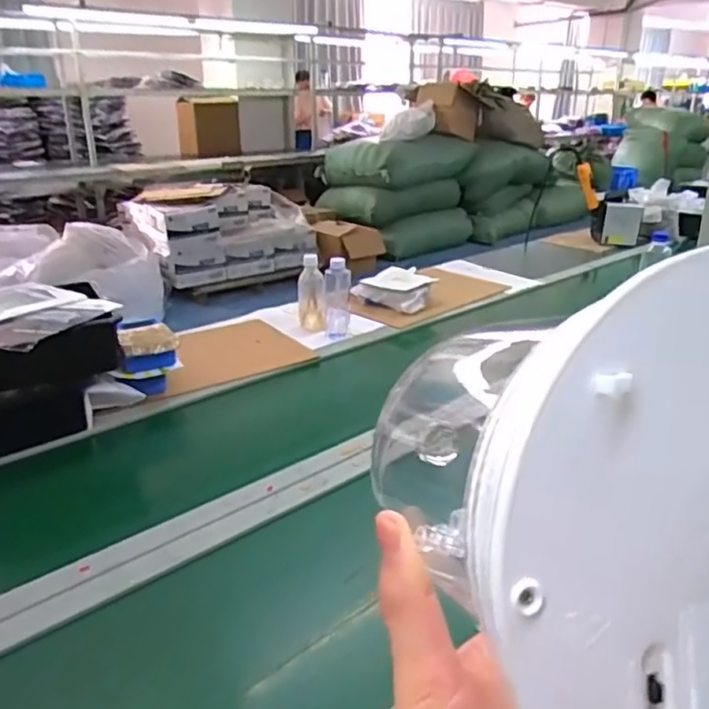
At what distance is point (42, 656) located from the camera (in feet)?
2.190

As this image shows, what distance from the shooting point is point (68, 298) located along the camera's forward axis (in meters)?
1.093

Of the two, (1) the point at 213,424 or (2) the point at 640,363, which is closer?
(2) the point at 640,363

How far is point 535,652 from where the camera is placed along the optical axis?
0.143m

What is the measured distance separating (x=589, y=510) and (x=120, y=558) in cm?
70.2

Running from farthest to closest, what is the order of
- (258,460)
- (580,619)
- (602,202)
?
(602,202)
(258,460)
(580,619)

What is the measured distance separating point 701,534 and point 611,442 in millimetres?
36

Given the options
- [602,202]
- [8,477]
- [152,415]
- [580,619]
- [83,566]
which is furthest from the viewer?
[602,202]

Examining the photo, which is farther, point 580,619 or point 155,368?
point 155,368

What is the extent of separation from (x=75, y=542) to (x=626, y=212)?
2.120 meters

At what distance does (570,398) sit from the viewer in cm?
14.4

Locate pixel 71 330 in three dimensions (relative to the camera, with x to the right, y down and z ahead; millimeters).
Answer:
(-435, -37, 967)

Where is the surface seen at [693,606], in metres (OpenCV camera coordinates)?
(0.084, 0.063, 0.156)

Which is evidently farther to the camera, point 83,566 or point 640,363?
point 83,566

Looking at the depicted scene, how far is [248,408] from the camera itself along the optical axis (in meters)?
1.253

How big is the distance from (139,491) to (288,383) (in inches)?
13.83

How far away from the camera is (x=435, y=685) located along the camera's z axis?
21.4 centimetres

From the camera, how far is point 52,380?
100.5 centimetres

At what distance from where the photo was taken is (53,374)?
0.984 m

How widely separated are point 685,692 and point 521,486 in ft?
0.237

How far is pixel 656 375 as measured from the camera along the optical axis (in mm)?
151

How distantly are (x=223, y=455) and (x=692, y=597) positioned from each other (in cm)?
114.5

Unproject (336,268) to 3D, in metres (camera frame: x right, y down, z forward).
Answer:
(-0.039, -0.191, 1.389)
